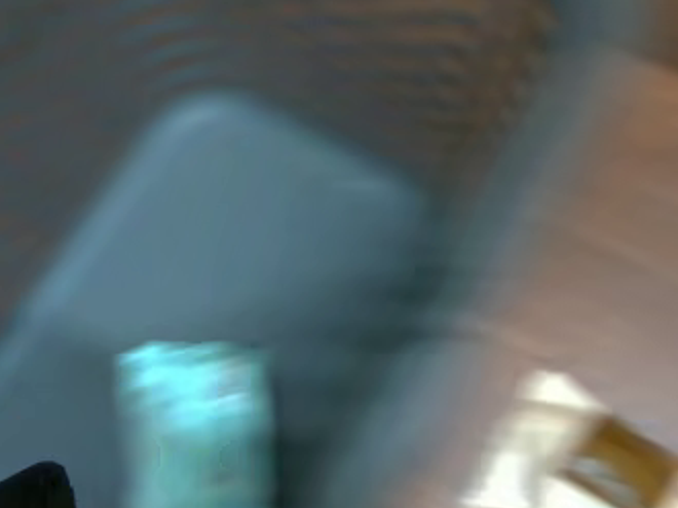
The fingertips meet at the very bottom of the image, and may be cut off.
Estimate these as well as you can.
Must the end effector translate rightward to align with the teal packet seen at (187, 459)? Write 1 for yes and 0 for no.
0
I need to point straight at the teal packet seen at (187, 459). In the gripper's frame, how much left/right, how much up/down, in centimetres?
14.5 cm left / 22.0 cm down.
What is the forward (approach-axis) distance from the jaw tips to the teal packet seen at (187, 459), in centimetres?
25.0 cm.
